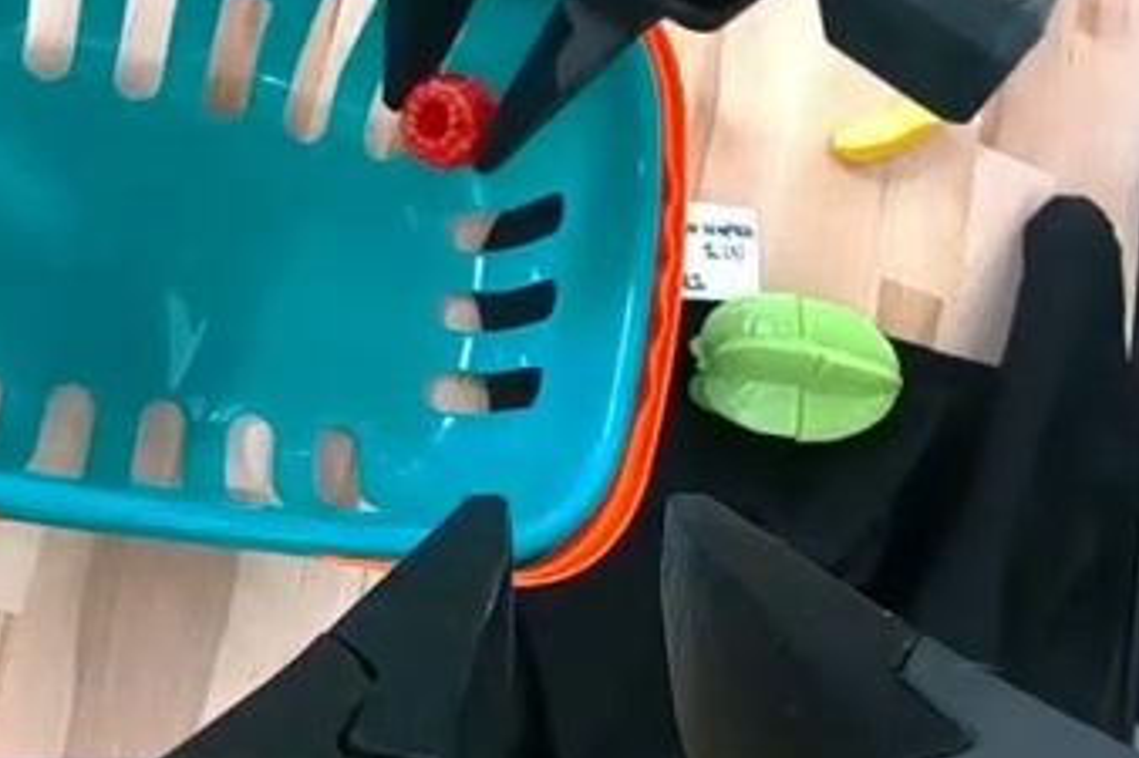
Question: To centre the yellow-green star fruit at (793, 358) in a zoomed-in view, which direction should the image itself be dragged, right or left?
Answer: Left.

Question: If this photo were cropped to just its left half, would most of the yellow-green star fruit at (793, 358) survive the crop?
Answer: No.

